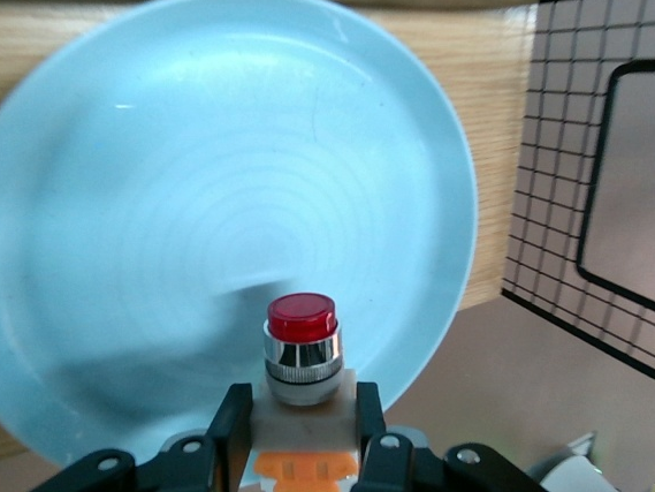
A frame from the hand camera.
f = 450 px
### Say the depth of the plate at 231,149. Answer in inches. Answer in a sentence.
The depth of the plate at 231,149 is 6.1 in.

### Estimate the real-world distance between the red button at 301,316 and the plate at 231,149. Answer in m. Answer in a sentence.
Taking depth into account, the red button at 301,316 and the plate at 231,149 are 0.063 m apart.

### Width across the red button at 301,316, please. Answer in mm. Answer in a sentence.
In reality, the red button at 301,316 is 22 mm wide.

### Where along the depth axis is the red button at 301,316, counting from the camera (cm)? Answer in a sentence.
The red button at 301,316 is at a depth of 14.3 cm.

